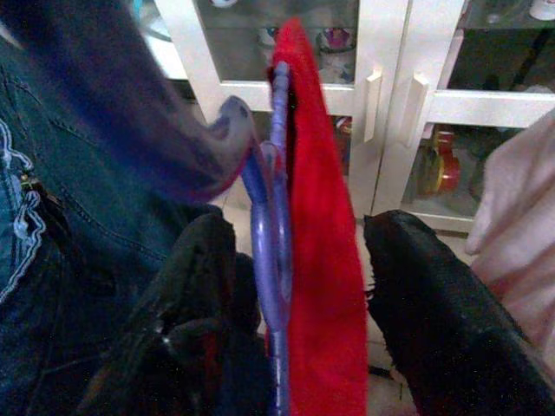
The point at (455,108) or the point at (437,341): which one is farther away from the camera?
The point at (455,108).
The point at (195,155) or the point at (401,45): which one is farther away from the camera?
The point at (401,45).
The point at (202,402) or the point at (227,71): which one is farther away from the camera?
The point at (227,71).
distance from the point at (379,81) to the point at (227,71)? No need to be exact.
11 inches.
